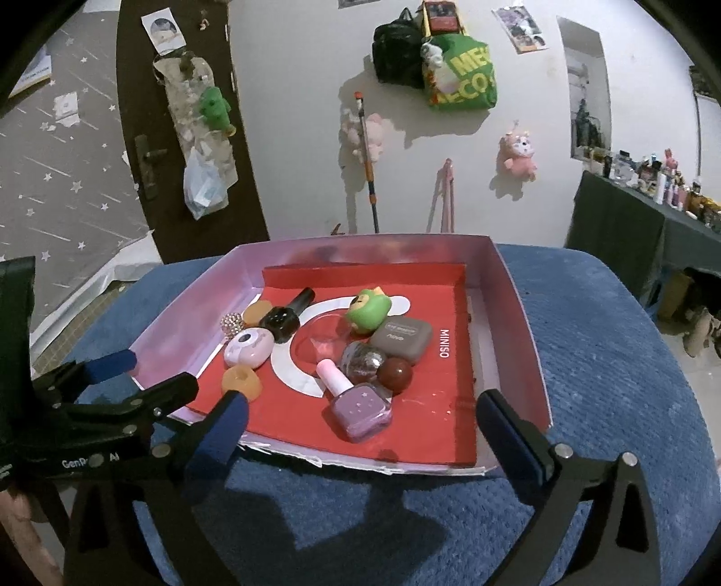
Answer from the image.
Does the photo show a pink-walled tray? Return a boolean.
True
How much more distant than the spot at (330, 483) is the grey compact at pixel (401, 338)? Measure in cm. Roughly is fine. Digits only. (Use "N/A" if it's out of view.)
7
